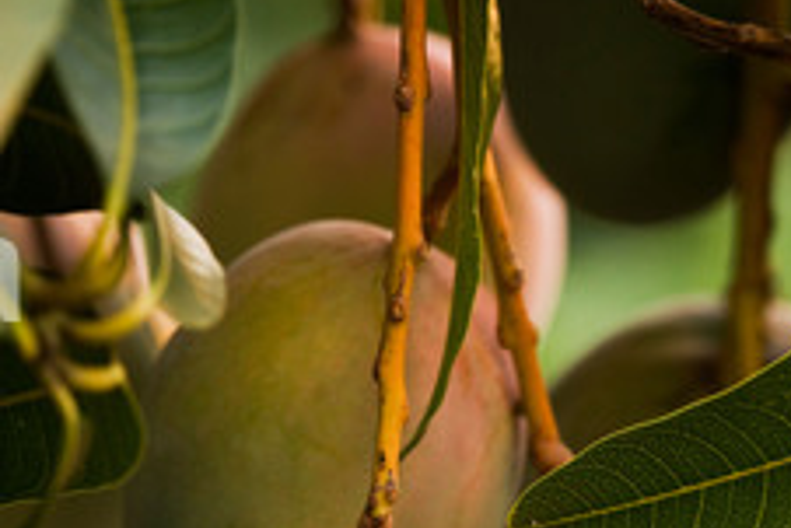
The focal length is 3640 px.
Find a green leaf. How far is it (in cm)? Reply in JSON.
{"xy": [187, 267], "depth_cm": 52.8}
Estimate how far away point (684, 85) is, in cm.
79.7
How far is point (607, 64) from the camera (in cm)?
79.8
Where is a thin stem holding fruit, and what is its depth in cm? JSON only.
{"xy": [519, 326], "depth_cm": 68.0}
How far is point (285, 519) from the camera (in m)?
0.657
